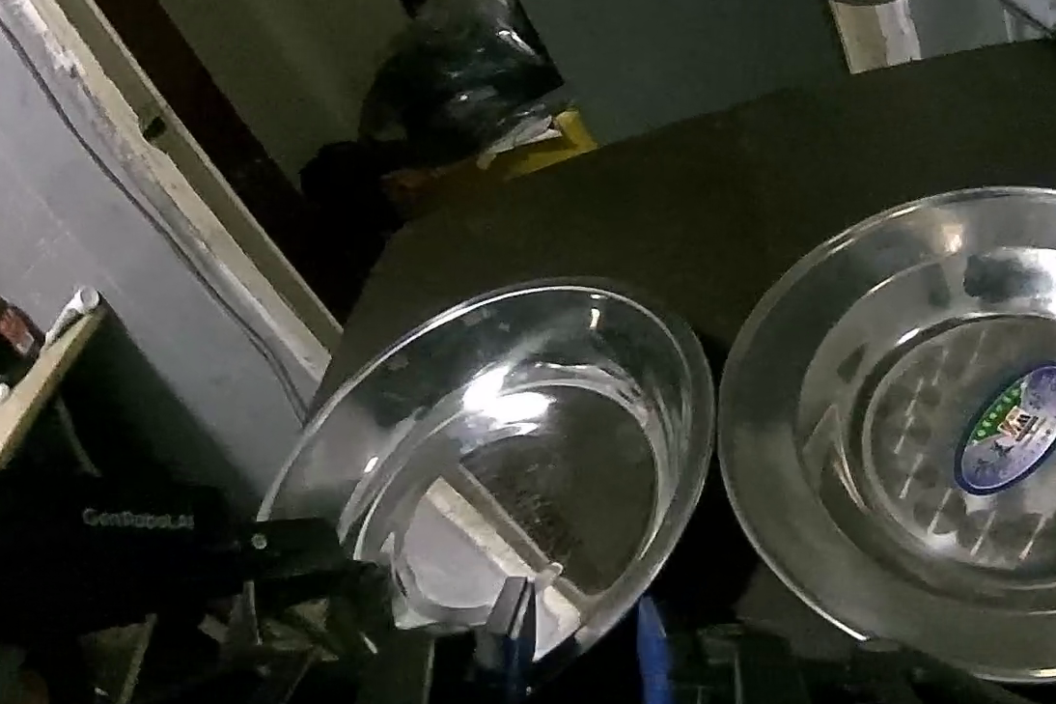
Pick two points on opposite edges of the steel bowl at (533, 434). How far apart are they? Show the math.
True size ≈ 11.7 cm
Edges: (394, 614), (637, 300)
Size in pixels = sqrt((637 - 394)^2 + (614 - 300)^2) = 397 px
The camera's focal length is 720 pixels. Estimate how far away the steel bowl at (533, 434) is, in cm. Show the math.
Depth = focal length * true size / size in pixels = 720 * 11.7 / 397 = 21.2 cm
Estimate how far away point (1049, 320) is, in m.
0.17
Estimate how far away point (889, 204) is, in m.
0.25
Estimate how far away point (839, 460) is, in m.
0.18
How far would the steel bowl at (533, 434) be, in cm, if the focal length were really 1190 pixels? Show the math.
Depth = focal length * true size / size in pixels = 1190 * 11.7 / 397 = 35.1 cm
